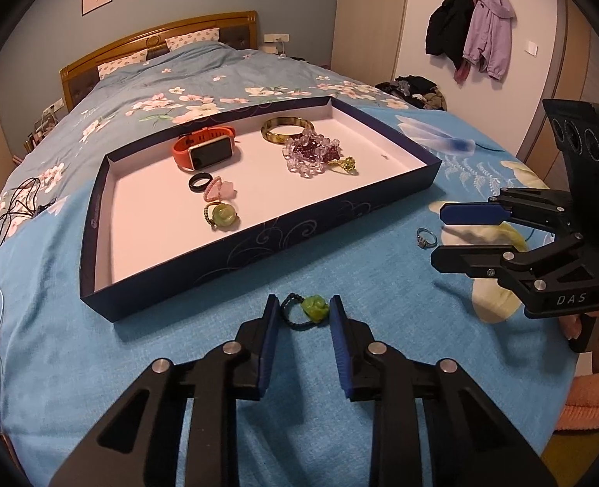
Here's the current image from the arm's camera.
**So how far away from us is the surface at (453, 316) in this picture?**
Its depth is about 12.6 cm.

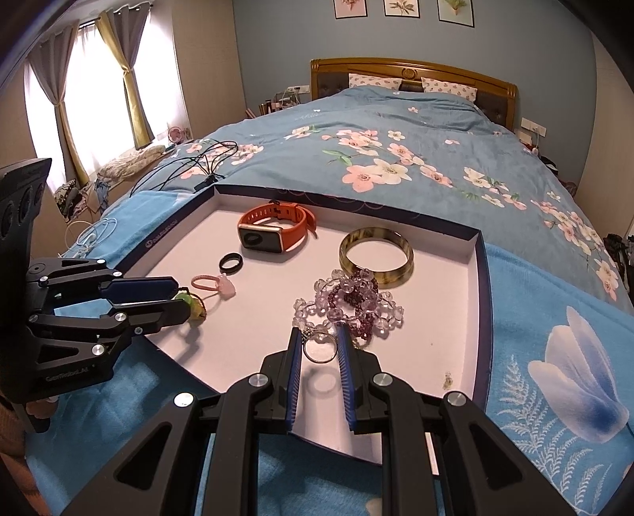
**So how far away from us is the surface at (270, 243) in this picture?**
Its depth is about 20.3 cm.

